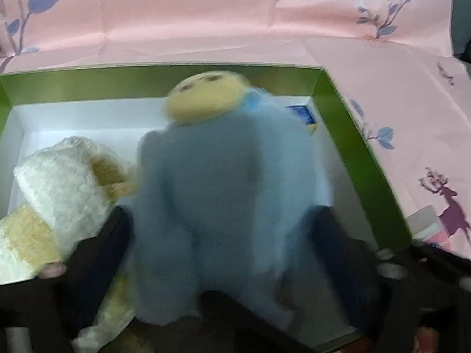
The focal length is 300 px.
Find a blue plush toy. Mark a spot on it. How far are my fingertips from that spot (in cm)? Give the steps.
Where the fingertips would meet: pixel (225, 211), depth ~ 13.1 cm
Blue plush toy: pixel (225, 196), depth ~ 10.3 cm
Ahead = object depth - fingertip depth = 10.3 - 13.1 = -2.8 cm
Right of the fingertips ~ 0.0 cm
Down from the fingertips ~ -1.3 cm
Total distance = sqrt(ahead**2 + right**2 + down**2) = sqrt((-2.8)**2 + 0.0**2 + (-1.3)**2) = 3.1 cm
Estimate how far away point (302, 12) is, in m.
0.433
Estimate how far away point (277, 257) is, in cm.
10.7
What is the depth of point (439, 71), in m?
0.457
